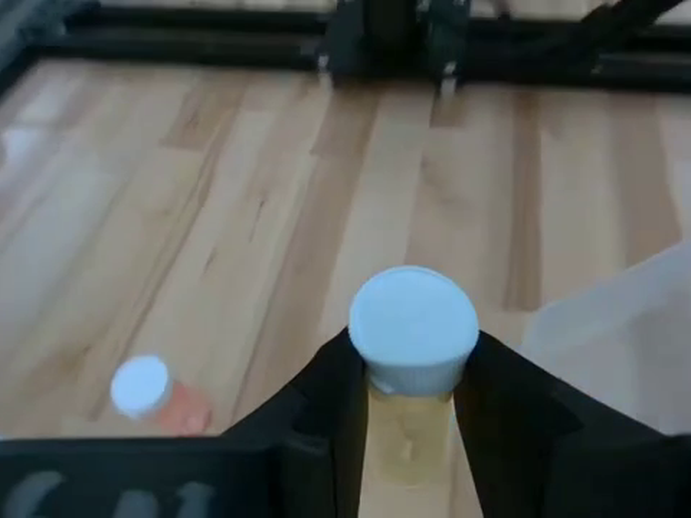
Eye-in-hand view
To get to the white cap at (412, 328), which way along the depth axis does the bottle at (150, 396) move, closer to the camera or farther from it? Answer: Closer.
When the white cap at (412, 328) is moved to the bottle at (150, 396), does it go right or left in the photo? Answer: Left.
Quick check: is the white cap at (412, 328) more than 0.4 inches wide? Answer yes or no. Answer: Yes.
